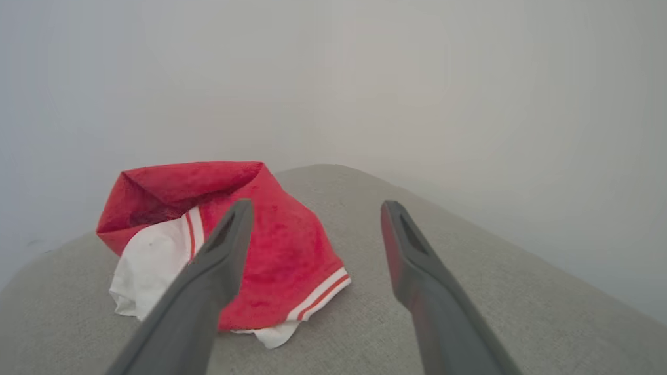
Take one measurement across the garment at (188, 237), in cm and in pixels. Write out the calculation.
Real span: about 22.7 cm
Endpoints: (100, 218), (347, 273)
Span in pixels = sqrt((347 - 100)^2 + (273 - 218)^2) = 253 px
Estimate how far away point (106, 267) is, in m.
0.34
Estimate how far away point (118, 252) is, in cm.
28.9
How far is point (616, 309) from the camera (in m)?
0.28
